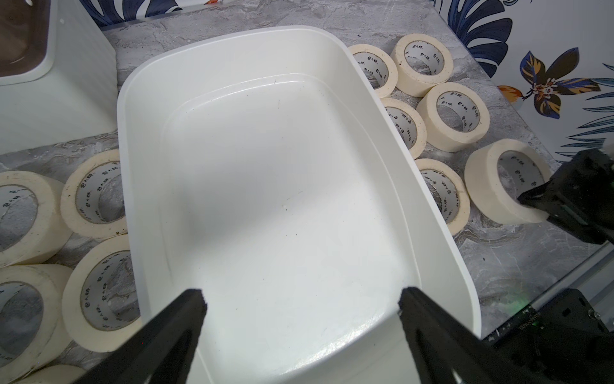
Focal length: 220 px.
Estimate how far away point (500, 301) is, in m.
0.320
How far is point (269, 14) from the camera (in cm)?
45.6
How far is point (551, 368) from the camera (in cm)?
28.5
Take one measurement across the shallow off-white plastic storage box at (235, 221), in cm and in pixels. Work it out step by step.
Physical span ≈ 33.7 cm
Edge pixels: (130, 239), (428, 191)
Span in pixels = √((428 − 130)² + (239 − 191)²) = 302 px
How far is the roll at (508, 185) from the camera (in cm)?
32.9
